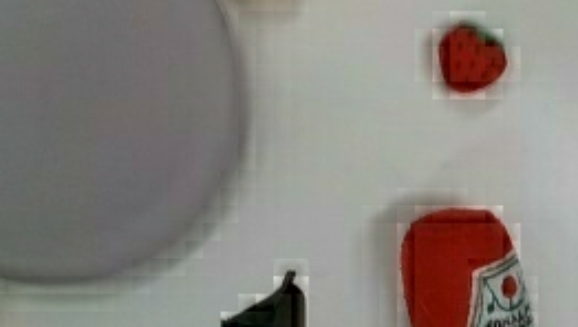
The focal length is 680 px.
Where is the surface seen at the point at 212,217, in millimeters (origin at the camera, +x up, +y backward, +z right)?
(-33, -422, -47)

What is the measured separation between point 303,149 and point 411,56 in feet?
0.289

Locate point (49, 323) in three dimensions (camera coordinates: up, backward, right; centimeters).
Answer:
(-9.9, -42.9, -14.8)

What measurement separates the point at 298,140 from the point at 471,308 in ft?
0.471

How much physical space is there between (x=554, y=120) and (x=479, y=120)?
0.046 m

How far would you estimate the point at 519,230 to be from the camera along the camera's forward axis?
0.416 m

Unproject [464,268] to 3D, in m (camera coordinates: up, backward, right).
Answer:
(-0.061, -0.388, 0.101)

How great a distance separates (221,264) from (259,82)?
0.114 m

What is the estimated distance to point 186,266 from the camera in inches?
16.66

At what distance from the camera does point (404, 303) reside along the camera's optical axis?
0.420 meters

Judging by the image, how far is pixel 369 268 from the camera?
0.421 m

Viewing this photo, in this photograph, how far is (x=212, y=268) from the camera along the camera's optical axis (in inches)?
16.65

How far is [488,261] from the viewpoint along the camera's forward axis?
0.386 m

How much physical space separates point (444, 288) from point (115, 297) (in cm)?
20.1

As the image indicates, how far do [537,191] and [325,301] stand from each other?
0.149 m

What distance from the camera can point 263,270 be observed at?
423 mm

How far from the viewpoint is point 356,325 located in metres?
0.422

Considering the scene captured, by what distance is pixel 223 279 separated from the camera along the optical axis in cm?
42.3
